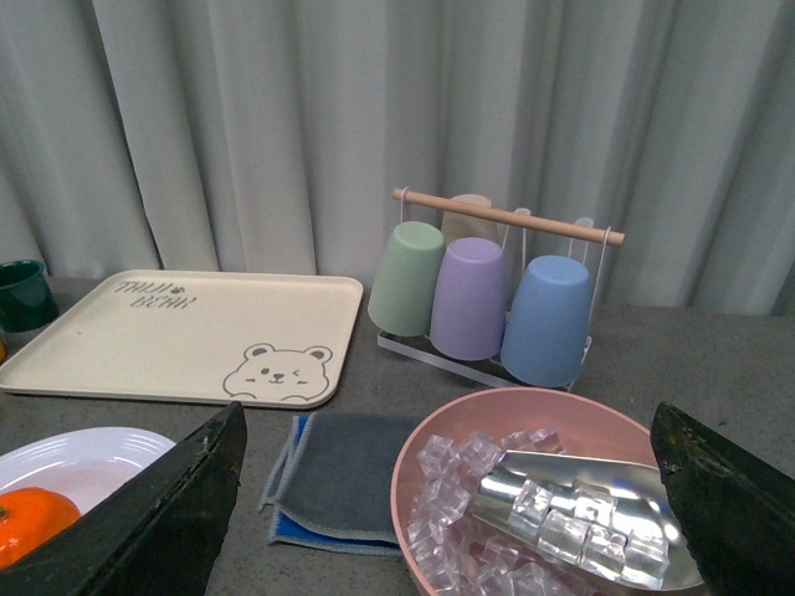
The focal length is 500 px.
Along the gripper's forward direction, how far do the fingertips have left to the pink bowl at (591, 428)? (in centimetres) ~20.4 centimetres
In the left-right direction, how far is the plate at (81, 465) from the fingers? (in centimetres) 28.1 centimetres left
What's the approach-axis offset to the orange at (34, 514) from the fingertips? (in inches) ~5.6 inches
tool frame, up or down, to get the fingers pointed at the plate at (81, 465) down
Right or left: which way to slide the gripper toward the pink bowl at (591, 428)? right
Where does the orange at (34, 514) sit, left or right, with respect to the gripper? left
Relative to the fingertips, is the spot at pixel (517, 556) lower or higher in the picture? lower
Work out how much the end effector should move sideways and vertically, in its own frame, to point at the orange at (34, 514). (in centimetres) 25.8 centimetres left / 22.4 centimetres down
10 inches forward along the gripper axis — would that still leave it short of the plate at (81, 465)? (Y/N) N
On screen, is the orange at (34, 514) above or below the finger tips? below
